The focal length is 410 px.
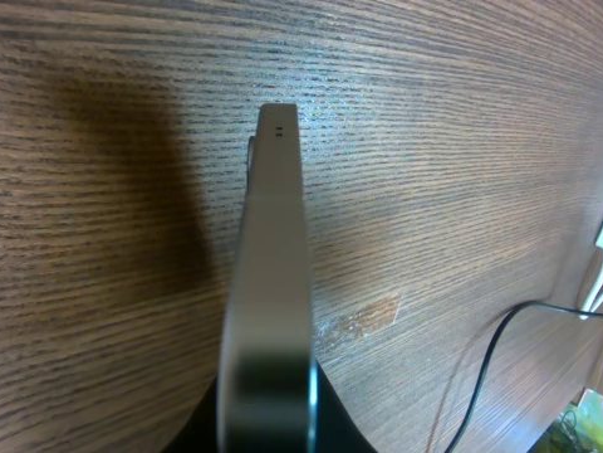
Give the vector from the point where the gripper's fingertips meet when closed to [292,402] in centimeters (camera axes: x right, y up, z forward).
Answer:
(0.6, 1.5, -5.1)

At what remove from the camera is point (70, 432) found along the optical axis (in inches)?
4.02

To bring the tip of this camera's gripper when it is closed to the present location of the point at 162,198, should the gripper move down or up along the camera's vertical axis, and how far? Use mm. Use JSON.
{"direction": "up", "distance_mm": 41}

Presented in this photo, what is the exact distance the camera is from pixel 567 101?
0.797ft

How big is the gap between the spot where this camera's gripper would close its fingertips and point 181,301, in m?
0.034

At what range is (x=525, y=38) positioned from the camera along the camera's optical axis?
0.611 feet

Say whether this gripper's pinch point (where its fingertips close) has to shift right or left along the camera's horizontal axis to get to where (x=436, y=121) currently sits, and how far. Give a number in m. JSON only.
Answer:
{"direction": "right", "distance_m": 0.060}

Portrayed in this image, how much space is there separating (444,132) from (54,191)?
0.471 feet

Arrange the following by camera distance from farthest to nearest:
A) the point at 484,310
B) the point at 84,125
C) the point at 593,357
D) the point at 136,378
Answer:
the point at 593,357 → the point at 484,310 → the point at 136,378 → the point at 84,125

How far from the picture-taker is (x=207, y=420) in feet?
0.200

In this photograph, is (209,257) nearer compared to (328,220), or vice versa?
(209,257)

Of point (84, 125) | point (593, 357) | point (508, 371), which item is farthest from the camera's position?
point (593, 357)

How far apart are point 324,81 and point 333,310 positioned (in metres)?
0.086

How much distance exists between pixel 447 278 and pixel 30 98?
7.93 inches

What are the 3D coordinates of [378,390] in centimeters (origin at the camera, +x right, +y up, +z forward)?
(4.0, -8.5, 21.3)

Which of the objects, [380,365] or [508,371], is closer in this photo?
[380,365]

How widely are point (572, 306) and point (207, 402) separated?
1.650 ft

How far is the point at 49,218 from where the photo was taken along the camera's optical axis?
82 millimetres

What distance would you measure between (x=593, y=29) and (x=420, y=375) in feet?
0.707

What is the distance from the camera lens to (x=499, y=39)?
17.3 cm

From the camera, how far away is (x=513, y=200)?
242 mm

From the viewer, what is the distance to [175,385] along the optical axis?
0.395 feet

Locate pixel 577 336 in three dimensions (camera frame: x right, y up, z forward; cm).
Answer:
(35.8, -14.3, 54.8)

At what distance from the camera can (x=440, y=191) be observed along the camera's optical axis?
0.183 meters

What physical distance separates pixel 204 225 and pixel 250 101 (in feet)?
0.114

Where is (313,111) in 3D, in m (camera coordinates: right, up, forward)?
(0.003, 0.033, 0.119)

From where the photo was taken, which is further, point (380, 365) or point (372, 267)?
point (380, 365)
